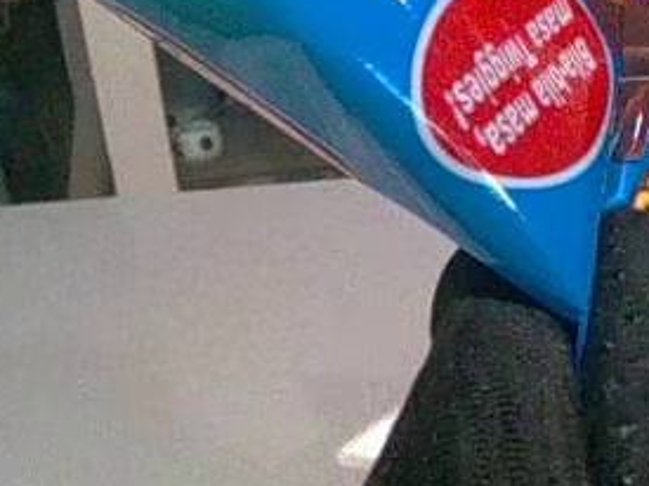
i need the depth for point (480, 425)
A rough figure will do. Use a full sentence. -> The distance between the lens and point (480, 425) is 6 cm.
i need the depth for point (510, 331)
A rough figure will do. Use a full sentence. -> The distance between the lens and point (510, 331) is 7 cm.
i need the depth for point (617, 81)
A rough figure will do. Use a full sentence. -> The distance between the lens and point (617, 81) is 10 cm.
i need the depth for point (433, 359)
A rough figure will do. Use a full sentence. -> The distance between the lens and point (433, 359) is 8 cm.
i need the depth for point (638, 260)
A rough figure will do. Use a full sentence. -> The distance between the lens and point (638, 260) is 8 cm.
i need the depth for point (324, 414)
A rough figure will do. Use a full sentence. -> The distance between the lens and point (324, 414) is 36 cm.
